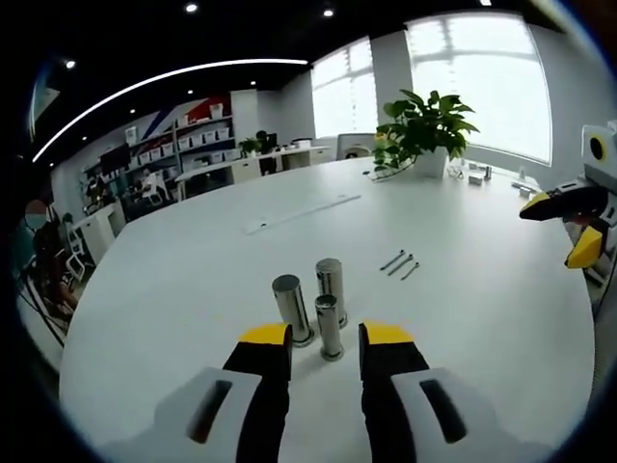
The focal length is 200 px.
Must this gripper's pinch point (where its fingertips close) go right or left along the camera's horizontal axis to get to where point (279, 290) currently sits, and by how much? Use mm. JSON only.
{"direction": "left", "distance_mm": 31}

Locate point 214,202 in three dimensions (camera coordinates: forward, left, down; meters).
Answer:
(0.626, 0.364, -0.113)

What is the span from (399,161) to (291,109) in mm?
5032

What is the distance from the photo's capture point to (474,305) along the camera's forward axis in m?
0.163

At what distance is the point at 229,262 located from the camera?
0.283 meters

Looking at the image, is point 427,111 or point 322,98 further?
point 322,98

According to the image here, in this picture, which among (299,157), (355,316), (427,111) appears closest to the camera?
(355,316)

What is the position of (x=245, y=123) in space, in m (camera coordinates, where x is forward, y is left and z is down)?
(4.516, 1.974, -2.905)

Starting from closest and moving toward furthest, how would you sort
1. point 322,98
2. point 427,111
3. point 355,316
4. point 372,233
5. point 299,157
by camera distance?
point 355,316, point 372,233, point 427,111, point 299,157, point 322,98

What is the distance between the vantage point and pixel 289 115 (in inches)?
185.26

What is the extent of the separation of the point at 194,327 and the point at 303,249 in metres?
0.187

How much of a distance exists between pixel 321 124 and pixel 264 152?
143.4cm

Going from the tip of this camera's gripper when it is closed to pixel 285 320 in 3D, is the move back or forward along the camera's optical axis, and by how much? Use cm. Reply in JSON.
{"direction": "forward", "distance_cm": 3.0}

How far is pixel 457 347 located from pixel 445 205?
15.16 inches

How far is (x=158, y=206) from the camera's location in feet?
10.034

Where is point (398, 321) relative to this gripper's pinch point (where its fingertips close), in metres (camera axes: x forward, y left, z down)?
(0.052, -0.068, 0.022)

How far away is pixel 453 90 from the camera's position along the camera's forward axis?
153.4 centimetres

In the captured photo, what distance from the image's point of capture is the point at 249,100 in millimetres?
4381

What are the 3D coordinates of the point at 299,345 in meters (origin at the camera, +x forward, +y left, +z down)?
(0.156, 0.018, 0.095)

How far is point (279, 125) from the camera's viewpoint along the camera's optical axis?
16.952 ft

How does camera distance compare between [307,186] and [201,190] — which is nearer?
[307,186]

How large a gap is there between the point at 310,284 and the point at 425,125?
27.41 inches

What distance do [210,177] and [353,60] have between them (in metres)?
3.478

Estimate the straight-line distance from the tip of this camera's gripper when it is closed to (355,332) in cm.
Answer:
6.3

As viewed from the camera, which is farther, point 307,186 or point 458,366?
point 307,186

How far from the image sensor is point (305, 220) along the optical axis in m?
0.399

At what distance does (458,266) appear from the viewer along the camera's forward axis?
0.224 metres
